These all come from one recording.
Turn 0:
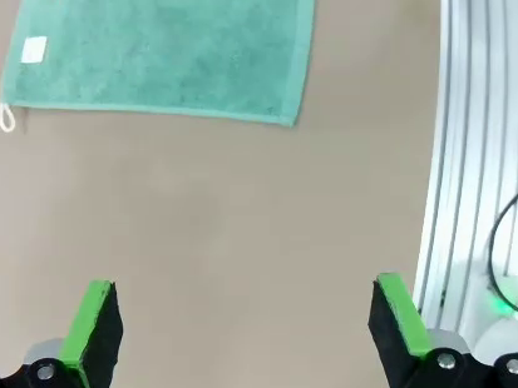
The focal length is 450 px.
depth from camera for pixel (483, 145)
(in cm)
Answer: 55.9
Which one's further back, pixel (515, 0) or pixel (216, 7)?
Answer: pixel (515, 0)
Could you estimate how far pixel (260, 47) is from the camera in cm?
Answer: 44.5
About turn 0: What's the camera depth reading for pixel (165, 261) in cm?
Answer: 45.5
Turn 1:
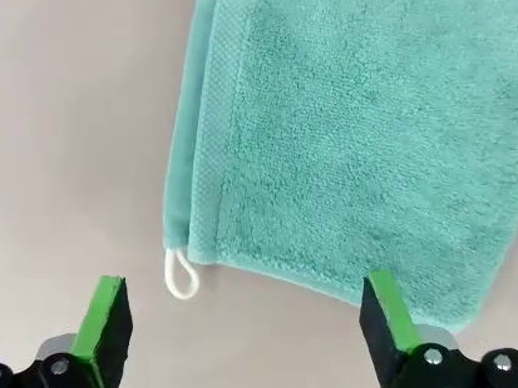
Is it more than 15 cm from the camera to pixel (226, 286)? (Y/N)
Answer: Y
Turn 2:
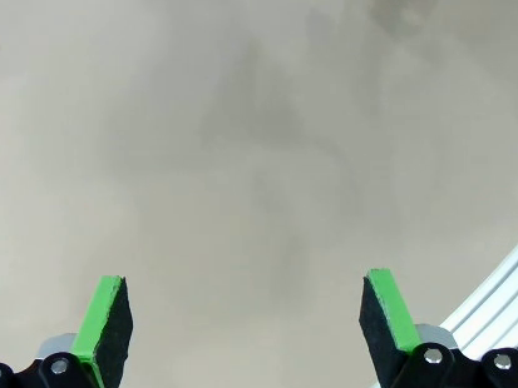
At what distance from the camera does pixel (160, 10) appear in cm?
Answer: 37.7
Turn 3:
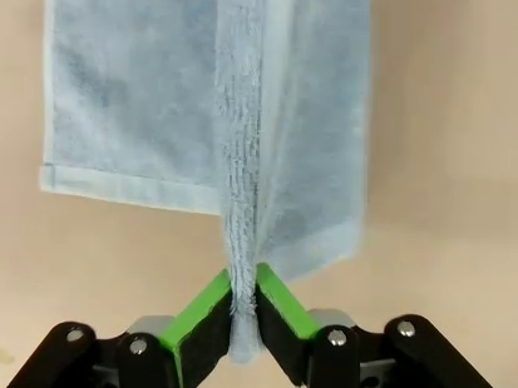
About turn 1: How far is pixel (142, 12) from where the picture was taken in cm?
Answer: 22.6
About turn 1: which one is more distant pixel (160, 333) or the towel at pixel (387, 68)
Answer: pixel (160, 333)
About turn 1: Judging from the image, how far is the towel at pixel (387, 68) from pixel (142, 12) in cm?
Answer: 13.2
